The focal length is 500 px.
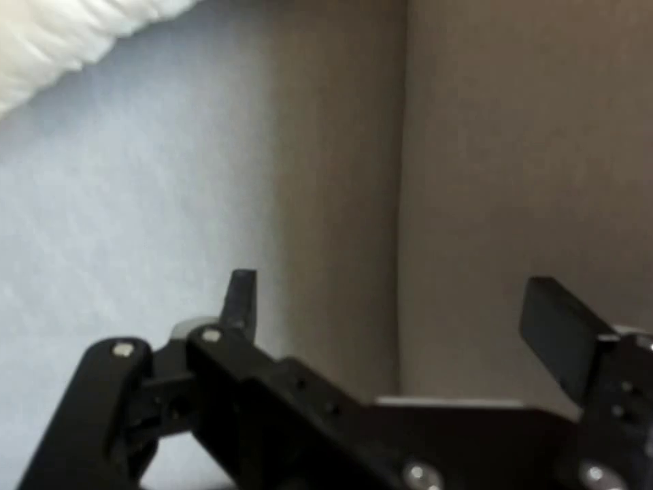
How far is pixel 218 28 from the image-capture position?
0.434 metres

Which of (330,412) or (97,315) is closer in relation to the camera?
(330,412)

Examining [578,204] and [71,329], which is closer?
[578,204]

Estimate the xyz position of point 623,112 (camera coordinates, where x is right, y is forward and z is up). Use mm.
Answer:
(132, 233, 59)

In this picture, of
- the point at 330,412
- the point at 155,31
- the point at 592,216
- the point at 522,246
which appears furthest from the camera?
the point at 155,31

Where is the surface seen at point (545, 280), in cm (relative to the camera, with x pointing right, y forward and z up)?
(6.6, 15.7, -1.1)

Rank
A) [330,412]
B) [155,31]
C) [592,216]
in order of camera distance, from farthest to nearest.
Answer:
[155,31] → [592,216] → [330,412]

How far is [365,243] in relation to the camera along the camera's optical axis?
1.601 feet

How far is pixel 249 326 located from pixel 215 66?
0.367 meters

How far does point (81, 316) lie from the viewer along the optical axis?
0.466 metres

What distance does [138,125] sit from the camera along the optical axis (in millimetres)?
440

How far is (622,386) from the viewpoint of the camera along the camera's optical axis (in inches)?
3.82

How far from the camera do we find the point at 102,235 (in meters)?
0.454

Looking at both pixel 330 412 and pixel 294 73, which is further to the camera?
pixel 294 73

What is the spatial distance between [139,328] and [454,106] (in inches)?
13.69

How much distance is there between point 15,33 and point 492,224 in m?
0.337

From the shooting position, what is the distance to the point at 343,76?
45.5 centimetres

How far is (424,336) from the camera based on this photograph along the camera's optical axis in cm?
40.9

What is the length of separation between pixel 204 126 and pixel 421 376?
0.952 feet

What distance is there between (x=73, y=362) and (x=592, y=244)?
0.452 metres

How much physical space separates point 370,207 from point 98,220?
10.07 inches

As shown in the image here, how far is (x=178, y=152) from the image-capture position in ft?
1.477

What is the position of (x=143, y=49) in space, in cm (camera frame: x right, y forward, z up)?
(-16.1, 42.7, 17.2)
